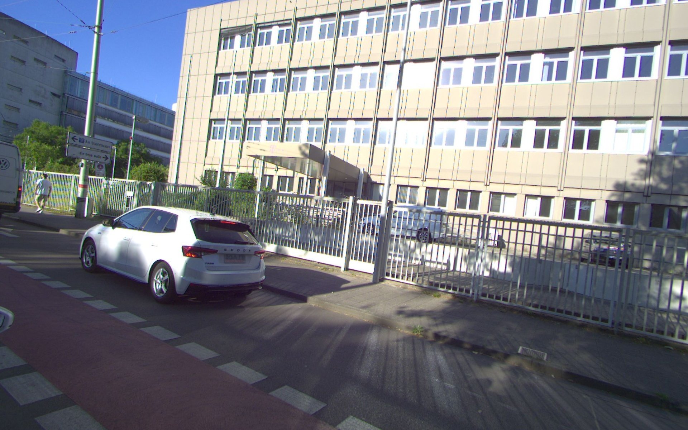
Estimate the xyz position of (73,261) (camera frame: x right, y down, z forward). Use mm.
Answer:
(-5951, 771, 7724)

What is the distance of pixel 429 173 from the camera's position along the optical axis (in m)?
27.7

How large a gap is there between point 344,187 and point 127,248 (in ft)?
84.6

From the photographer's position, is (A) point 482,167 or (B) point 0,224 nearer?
(B) point 0,224

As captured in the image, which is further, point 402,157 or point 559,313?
point 402,157

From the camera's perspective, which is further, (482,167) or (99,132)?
(99,132)

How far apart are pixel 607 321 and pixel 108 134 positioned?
278 ft

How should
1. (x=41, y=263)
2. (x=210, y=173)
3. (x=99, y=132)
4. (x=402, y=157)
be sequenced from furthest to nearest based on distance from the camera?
(x=99, y=132)
(x=210, y=173)
(x=402, y=157)
(x=41, y=263)

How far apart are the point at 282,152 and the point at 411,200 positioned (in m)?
15.0

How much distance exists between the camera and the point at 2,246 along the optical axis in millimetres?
8272

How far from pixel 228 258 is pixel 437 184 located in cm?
2400

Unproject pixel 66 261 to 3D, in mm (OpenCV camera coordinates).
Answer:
(-6016, 754, 7616)

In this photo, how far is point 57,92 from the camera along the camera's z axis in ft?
206

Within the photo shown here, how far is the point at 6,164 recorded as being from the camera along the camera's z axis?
37.0 feet

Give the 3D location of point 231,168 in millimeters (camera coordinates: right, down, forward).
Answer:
(-11611, -5511, 35898)

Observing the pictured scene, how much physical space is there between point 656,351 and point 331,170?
20.2m

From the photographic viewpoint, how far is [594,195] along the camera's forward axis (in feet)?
76.4

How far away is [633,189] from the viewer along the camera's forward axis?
2240 centimetres

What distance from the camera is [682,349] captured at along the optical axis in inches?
237

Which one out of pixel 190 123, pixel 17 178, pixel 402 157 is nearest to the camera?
pixel 17 178

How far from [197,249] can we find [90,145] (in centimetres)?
1516

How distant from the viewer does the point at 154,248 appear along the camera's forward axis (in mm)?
5522

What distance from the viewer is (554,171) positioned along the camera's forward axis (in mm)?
24357
